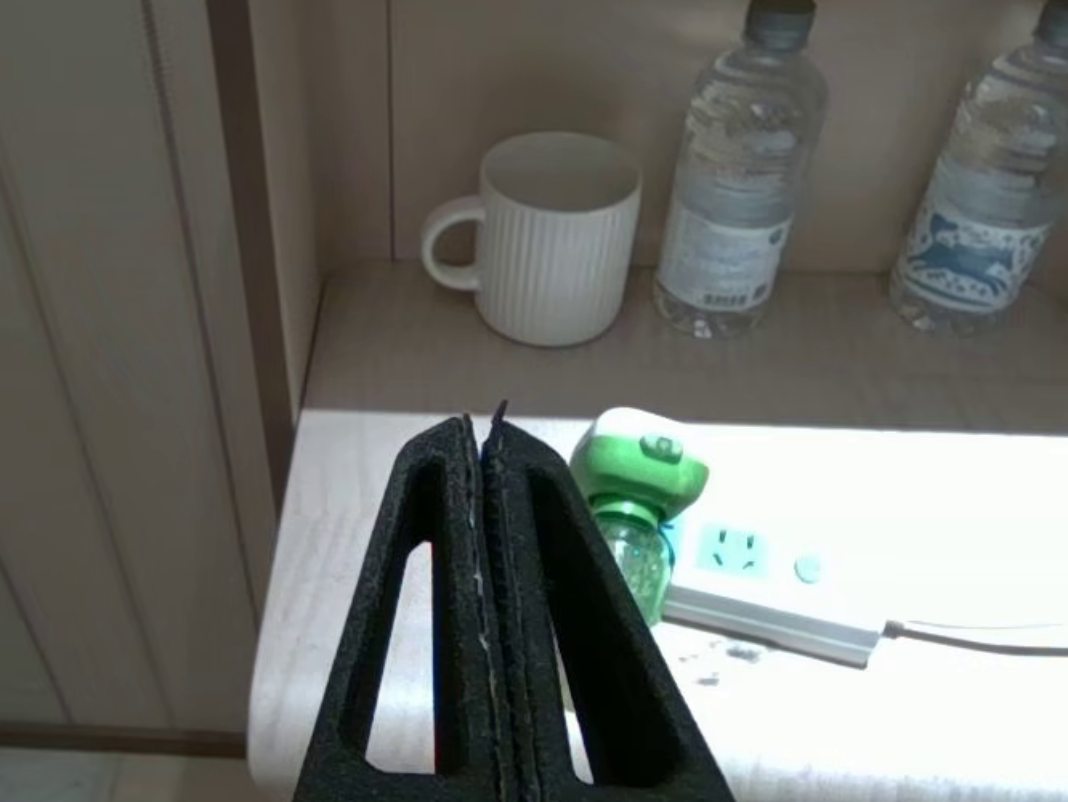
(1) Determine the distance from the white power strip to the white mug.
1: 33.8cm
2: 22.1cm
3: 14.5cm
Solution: 2
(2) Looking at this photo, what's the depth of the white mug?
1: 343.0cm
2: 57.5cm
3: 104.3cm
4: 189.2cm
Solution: 2
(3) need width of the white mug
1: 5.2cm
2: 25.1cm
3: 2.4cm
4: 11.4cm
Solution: 4
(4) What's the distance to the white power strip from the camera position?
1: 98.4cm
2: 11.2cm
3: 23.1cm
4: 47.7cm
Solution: 4
